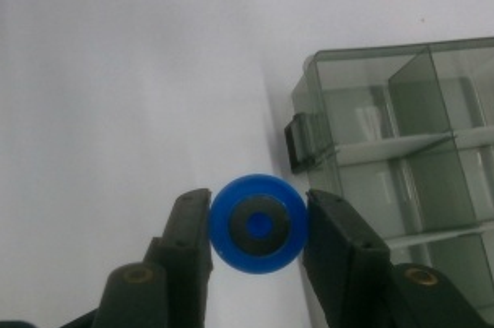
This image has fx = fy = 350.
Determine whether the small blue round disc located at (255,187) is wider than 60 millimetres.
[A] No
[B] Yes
A
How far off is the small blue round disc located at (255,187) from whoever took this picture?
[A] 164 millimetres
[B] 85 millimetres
B
